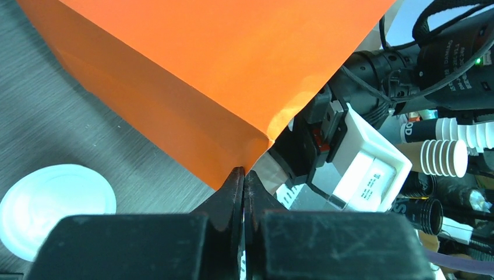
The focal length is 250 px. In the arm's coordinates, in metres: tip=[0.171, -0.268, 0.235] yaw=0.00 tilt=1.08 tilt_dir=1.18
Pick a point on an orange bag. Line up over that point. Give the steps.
Orange bag: at (206, 69)
Spot straight below the gripper: (212, 170)
Error right in the picture ≈ -0.031 m
Error up in the picture ≈ 0.051 m
Picture right, in the arm's axes = (cos(yaw), sin(yaw)) = (cos(0.00), sin(0.00)) = (1.000, 0.000)
Picture up, in the arm's axes = (-sin(yaw), cos(yaw)) = (0.000, 1.000)
Move = error right * picture right + error up * picture up = -0.031 * (1.000, 0.000) + 0.051 * (0.000, 1.000) = (-0.031, 0.051) m
New position = tip + move = (0.171, -0.268) + (-0.031, 0.051) = (0.140, -0.217) m
Length of the move = sqrt((-0.031)^2 + 0.051^2) = 0.060 m
Lined up before the move (within 0.02 m)? 0.060 >= 0.02, so no
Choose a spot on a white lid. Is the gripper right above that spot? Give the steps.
White lid: at (64, 191)
Spot straight below the gripper: (212, 170)
Error right in the picture ≈ -0.086 m
Error up in the picture ≈ -0.024 m
Picture right, in the arm's axes = (cos(yaw), sin(yaw)) = (cos(0.00), sin(0.00)) = (1.000, 0.000)
Picture up, in the arm's axes = (-sin(yaw), cos(yaw)) = (0.000, 1.000)
Move = error right * picture right + error up * picture up = -0.086 * (1.000, 0.000) + (-0.024) * (0.000, 1.000) = (-0.086, -0.024) m
New position = tip + move = (0.171, -0.268) + (-0.086, -0.024) = (0.085, -0.292) m
Length of the move = sqrt((-0.086)^2 + (-0.024)^2) = 0.089 m
Lined up (within 0.02 m)? 0.089 >= 0.02, so no
